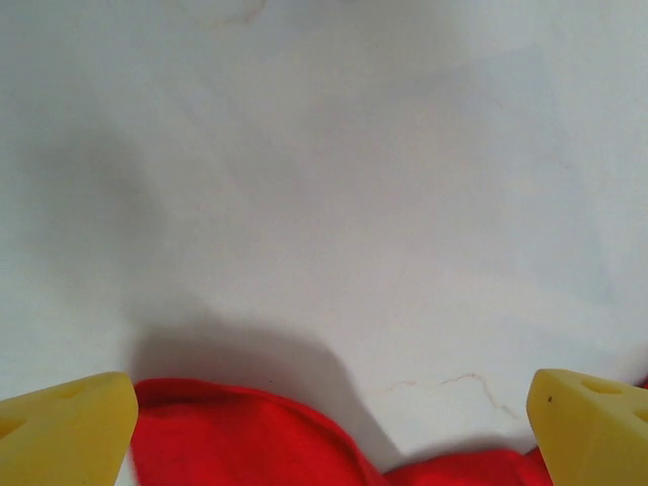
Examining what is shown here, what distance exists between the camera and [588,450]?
0.07 metres

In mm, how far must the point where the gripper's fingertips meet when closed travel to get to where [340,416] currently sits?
111

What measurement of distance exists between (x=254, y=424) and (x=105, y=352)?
0.213 feet

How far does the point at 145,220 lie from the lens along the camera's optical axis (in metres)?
0.14

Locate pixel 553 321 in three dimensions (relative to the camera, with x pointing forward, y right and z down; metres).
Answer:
(0.271, 0.157, 0.054)

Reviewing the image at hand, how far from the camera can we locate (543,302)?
261 millimetres

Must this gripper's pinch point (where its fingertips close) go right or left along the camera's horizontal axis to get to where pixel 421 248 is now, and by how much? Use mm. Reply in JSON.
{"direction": "right", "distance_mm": 47}

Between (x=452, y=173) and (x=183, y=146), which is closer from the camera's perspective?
(x=183, y=146)

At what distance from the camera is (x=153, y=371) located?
14.5 cm

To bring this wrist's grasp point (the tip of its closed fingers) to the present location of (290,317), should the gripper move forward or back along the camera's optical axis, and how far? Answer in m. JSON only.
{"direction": "forward", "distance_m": 0.076}

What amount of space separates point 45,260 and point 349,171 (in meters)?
0.12

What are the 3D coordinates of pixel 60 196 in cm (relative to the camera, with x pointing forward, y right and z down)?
(12.3, -8.2, -1.4)

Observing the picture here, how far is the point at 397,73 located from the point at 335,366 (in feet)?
0.45

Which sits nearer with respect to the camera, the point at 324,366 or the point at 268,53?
the point at 268,53

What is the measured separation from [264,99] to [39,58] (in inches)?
2.74

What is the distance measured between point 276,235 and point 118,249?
0.06 metres

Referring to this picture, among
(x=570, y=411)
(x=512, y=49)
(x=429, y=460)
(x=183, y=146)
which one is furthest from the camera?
(x=429, y=460)

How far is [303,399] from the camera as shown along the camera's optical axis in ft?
0.59

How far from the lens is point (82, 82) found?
12.1cm

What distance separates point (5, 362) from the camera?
123 millimetres

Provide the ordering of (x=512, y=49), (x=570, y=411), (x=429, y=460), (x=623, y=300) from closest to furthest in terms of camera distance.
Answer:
(x=570, y=411) < (x=512, y=49) < (x=429, y=460) < (x=623, y=300)

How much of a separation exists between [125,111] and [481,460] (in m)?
0.27

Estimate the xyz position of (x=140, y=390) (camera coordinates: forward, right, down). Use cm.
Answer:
(14.2, -6.6, 5.3)

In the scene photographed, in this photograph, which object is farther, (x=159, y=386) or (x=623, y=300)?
(x=623, y=300)

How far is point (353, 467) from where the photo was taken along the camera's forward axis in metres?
0.19

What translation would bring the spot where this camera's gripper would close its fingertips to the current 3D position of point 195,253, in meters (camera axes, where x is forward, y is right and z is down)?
(0.053, -0.049, -0.031)

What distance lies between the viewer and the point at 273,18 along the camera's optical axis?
0.15 metres
